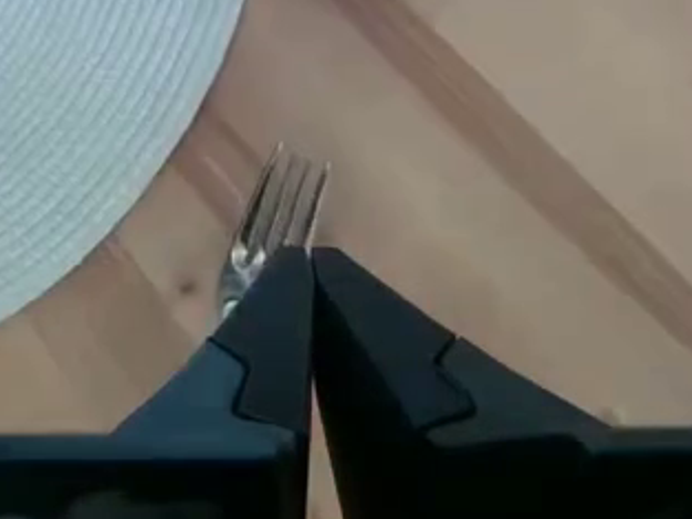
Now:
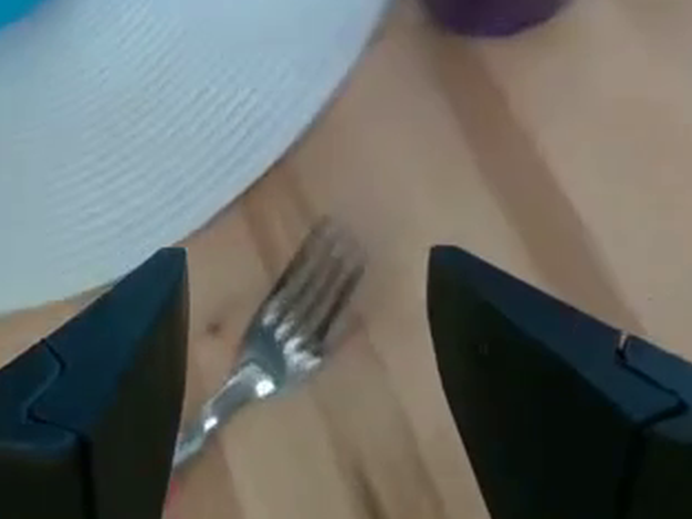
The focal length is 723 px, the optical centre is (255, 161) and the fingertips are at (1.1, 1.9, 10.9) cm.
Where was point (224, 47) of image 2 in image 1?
[105, 13]
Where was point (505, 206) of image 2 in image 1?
[425, 94]
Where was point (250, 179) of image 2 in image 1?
[179, 134]
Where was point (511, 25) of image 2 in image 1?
out of view
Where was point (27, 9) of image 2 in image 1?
out of view
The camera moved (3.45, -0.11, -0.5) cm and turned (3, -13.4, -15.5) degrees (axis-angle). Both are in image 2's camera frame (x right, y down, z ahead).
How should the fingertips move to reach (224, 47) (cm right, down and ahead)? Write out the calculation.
Match in image 1: (105, 13)
Lens distortion: small
Without the rotation = (105, 13) rotated by (-3, 13.4, 15.5) degrees = (313, 42)
Shift in x = 313 - 224 = 89 px
Pixels from centre = 313 - 255 = 58 px
Depth = (focal length * move right - pixels from centre * move ahead) / shift = (723 * 3.45 - 58 * (-0.5)) / 89 = (2494.35 - (-29)) / 89 = 2523.35 / 89 = 28.4 cm
Right of the camera = (x - centre x) * depth / focal length = (224 - 255) * 28.4 / 723 = -1.2 cm
Down from the camera = (y - centre y) * depth / focal length = (47 - 161) * 28.4 / 723 = -4.5 cm
Offset = (right, down, depth) - fingertips = (-1.2, -4.5, 28.4) - (1.1, 1.9, 10.9) = (-2.3, -6.4, 17.5) cm
Would the fingertips close on that exact spot? no
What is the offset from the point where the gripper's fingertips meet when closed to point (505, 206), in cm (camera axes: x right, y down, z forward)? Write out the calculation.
Match in image 1: (425, 94)
Lens distortion: small
Without the rotation = (425, 94) rotated by (-3, 13.4, 15.5) degrees = (623, 204)
Shift in x = 623 - 505 = 118 px
Pixels from centre = 623 - 255 = 368 px
Depth = (focal length * move right - pixels from centre * move ahead) / shift = (723 * 3.45 - 368 * (-0.5)) / 118 = (2494.35 - (-184)) / 118 = 2678.35 / 118 = 22.7 cm
Right of the camera = (x - centre x) * depth / focal length = (505 - 255) * 22.7 / 723 = 7.8 cm
Down from the camera = (y - centre y) * depth / focal length = (206 - 161) * 22.7 / 723 = 1.4 cm
Offset = (right, down, depth) - fingertips = (7.8, 1.4, 22.7) - (1.1, 1.9, 10.9) = (6.7, -0.5, 11.8) cm
Would the fingertips close on that exact spot? no
